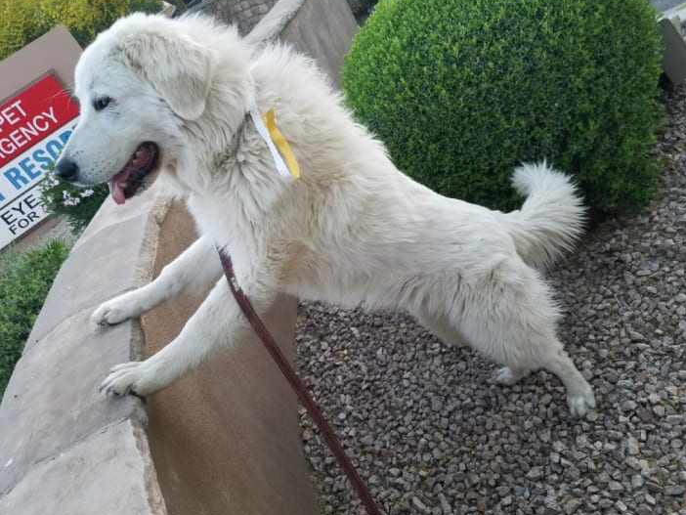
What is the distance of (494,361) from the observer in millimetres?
2686

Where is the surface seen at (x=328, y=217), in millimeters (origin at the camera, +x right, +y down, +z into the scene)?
(-57, -161, 2282)

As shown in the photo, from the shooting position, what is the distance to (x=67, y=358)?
90.8 inches

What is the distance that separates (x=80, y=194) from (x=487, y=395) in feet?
15.5

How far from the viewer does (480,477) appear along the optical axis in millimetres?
2524

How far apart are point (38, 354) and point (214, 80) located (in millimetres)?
1386

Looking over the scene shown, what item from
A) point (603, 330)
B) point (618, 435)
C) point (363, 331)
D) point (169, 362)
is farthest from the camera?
point (363, 331)

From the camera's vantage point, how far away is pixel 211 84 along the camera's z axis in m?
2.14

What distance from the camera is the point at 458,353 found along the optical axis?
124 inches

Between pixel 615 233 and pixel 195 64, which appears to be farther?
pixel 615 233

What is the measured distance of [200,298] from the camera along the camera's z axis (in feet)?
9.41

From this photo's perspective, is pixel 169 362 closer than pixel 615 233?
Yes

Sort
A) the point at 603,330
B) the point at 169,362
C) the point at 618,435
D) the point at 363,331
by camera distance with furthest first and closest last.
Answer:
the point at 363,331 > the point at 603,330 > the point at 618,435 > the point at 169,362

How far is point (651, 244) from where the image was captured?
307 cm

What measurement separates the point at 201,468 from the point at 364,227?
1.08 m

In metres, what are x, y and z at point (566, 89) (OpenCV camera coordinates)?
(1.13, -0.85, 2.87)

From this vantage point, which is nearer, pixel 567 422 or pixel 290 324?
pixel 567 422

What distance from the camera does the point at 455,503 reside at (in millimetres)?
2478

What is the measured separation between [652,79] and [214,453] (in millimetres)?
2867

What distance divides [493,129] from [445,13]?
2.28ft

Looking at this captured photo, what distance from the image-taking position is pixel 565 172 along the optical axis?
10.1 feet

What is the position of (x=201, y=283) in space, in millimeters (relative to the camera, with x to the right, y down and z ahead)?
(-629, 117, 2540)

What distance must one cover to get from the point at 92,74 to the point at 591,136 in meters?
2.34
